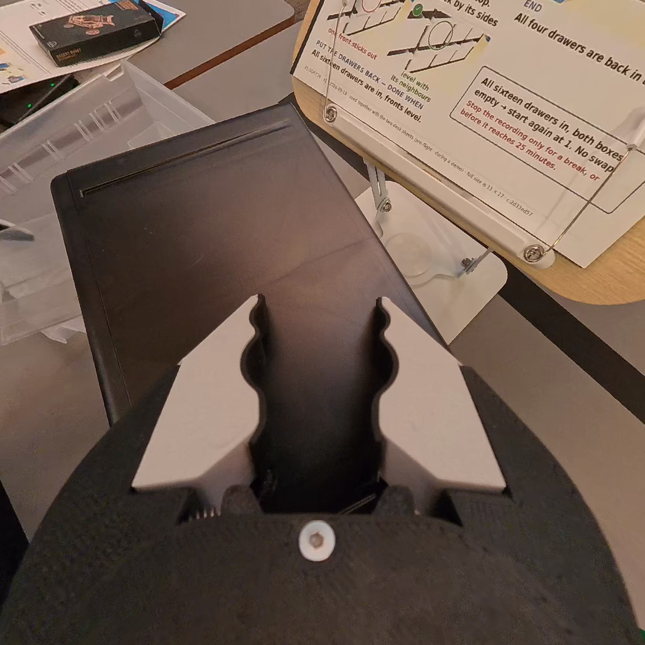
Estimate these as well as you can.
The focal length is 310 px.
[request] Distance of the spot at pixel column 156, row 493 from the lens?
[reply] 5.9 centimeters
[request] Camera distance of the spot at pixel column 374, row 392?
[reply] 14.0 centimeters
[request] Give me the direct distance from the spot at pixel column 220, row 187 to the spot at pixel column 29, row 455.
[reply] 37.4 centimeters
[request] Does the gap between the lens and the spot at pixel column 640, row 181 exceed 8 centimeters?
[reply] yes
